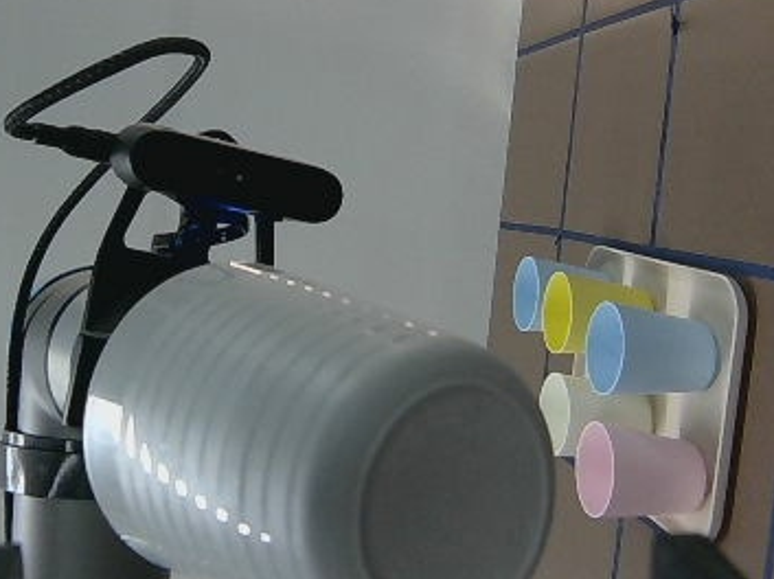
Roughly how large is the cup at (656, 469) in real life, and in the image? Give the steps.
Real size ≈ 9.9 cm
Edge pixels: (575, 469), (704, 469)
Size in pixels = 704 − 575 = 129 px
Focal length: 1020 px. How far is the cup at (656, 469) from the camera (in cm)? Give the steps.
Distance = focal length × real size / size in pixels = 1020 × 9.9 / 129 = 78.3 cm
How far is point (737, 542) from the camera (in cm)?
76.6
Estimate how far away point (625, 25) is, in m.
1.068
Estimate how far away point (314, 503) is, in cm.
18.8
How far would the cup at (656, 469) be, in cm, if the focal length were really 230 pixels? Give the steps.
Distance = focal length × real size / size in pixels = 230 × 9.9 / 129 = 17.7 cm
